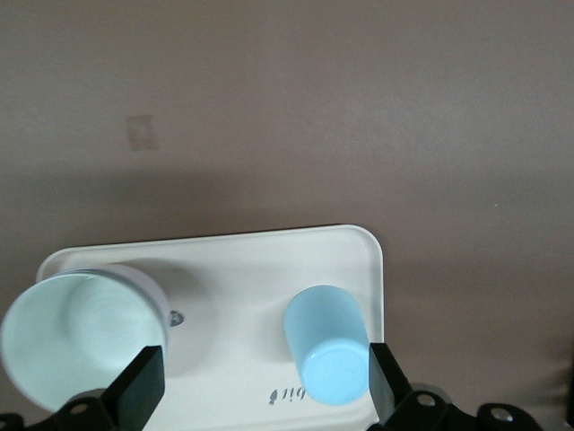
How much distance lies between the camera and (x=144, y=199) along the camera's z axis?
0.991 ft

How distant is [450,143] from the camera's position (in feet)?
1.02

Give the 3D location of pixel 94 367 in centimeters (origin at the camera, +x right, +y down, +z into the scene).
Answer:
(-17.2, 13.0, 30.3)

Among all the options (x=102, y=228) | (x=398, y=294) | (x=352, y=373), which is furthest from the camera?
(x=398, y=294)

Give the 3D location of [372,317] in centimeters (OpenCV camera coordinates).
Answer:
(8.1, 9.5, 33.8)

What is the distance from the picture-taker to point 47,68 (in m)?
0.28

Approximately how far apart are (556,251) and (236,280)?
314 millimetres

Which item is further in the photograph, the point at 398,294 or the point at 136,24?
the point at 398,294

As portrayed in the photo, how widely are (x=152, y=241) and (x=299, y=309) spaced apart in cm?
14.2

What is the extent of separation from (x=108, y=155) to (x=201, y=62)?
0.11 m

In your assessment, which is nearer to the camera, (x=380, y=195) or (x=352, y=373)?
(x=352, y=373)

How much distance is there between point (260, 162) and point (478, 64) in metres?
0.21

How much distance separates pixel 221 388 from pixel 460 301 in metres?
0.25

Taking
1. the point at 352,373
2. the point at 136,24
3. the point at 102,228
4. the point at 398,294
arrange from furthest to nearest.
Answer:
1. the point at 398,294
2. the point at 102,228
3. the point at 136,24
4. the point at 352,373

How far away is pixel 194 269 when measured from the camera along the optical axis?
316 mm

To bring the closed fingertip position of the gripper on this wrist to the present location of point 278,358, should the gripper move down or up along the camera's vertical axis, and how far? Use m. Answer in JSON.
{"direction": "down", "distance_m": 0.074}

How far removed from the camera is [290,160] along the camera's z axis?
30.4cm

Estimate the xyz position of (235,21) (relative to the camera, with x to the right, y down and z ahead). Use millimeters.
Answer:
(-44, -161, 280)

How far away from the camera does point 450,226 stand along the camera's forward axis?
1.073ft

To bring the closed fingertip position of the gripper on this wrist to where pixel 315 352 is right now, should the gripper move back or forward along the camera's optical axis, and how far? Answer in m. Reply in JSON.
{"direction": "forward", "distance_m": 0.086}

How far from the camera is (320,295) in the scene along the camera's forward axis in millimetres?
312

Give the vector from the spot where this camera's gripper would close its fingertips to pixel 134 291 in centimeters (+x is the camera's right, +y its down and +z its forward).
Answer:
(-10.6, -0.8, 9.5)

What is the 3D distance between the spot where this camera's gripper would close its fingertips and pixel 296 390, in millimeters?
215

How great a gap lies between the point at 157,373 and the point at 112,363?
20.5 cm

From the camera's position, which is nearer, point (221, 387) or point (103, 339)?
point (103, 339)

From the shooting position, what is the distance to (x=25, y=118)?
0.927ft

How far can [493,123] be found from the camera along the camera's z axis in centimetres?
31.1
